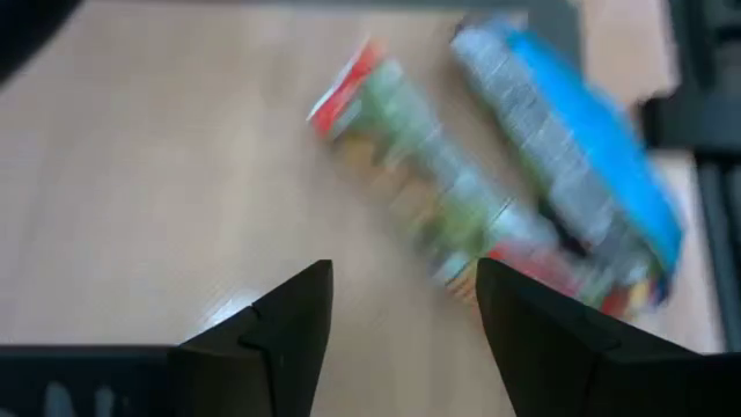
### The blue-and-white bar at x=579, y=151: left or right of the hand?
Right.

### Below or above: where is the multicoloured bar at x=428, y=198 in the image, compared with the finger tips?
Above.

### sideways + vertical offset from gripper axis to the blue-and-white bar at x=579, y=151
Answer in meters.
Right: 0.064 m, up: 0.030 m.

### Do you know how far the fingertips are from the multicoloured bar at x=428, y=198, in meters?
0.036 m.

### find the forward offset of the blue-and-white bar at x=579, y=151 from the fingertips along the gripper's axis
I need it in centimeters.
3.8 cm.

